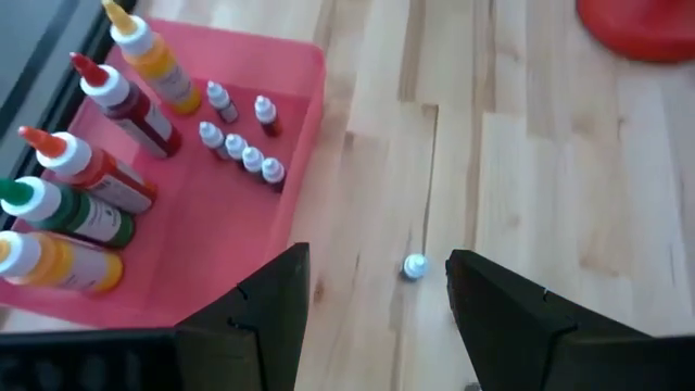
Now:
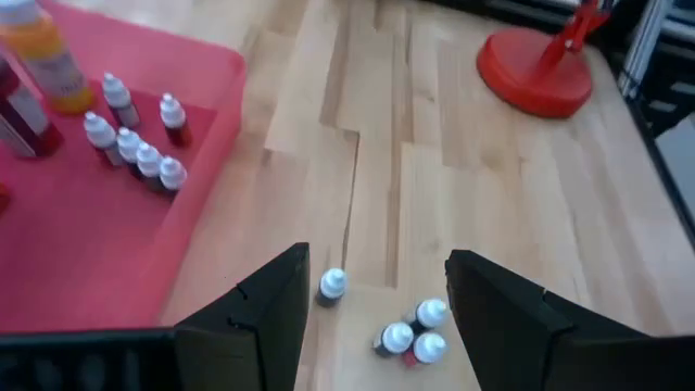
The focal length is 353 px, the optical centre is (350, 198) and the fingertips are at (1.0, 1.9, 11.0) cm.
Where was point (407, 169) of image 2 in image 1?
[488, 142]
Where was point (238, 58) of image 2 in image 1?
[317, 50]
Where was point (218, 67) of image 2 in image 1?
[300, 60]
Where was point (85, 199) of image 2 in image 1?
[206, 190]
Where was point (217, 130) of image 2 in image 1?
[307, 127]
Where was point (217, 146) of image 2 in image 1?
[307, 139]
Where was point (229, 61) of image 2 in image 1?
[309, 54]
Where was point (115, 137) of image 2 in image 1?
[223, 140]
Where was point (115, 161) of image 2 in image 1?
[224, 156]
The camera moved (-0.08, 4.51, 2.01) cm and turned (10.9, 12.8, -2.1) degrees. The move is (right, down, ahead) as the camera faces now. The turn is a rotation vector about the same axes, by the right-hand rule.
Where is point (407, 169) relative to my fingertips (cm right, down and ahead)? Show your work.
Match in image 1: (488, 142)
Lens distortion: small
Corrected for the turn = (488, 142) rotated by (-10.9, -12.8, 2.1) degrees = (403, 214)
Parallax in y = 214 − 169 = 45 px
Pixels from centre = 214 − 198 = 16 px
Depth = (focal length × move down − pixels from centre × move ahead) ÷ parallax = (353 × 4.51 − 16 × 2.01) ÷ 45 = (1592.03 − 32.16) ÷ 45 = 1559.87 ÷ 45 = 34.7 cm
Right of the camera = (x − centre x) × depth ÷ focal length = (407 − 350) × 34.7 ÷ 353 = 5.6 cm
Down from the camera = (y − centre y) × depth ÷ focal length = (169 − 198) × 34.7 ÷ 353 = -2.9 cm
From the fingertips = (right, down, depth) − fingertips = (5.6, -2.9, 34.7) − (1.0, 1.9, 11.0) = (4.6, -4.8, 23.7) cm
Between the fingers? no
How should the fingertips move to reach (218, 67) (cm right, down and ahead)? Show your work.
Match in image 1: (300, 60)
Lens distortion: small
Corrected for the turn = (300, 60) rotated by (-10.9, -12.8, 2.1) degrees = (225, 125)
Parallax in y = 125 − 67 = 58 px
Pixels from centre = 125 − 198 = -73 px
Depth = (focal length × move down − pixels from centre × move ahead) ÷ parallax = (353 × 4.51 − (-73) × 2.01) ÷ 58 = (1592.03 − (-146.73)) ÷ 58 = 1738.76 ÷ 58 = 30.0 cm
Right of the camera = (x − centre x) × depth ÷ focal length = (218 − 350) × 30.0 ÷ 353 = -11.2 cm
Down from the camera = (y − centre y) × depth ÷ focal length = (67 − 198) × 30.0 ÷ 353 = -11.1 cm
From the fingertips = (right, down, depth) − fingertips = (-11.2, -11.1, 30.0) − (1.0, 1.9, 11.0) = (-12.2, -13.0, 19.0) cm
Between the fingers? no
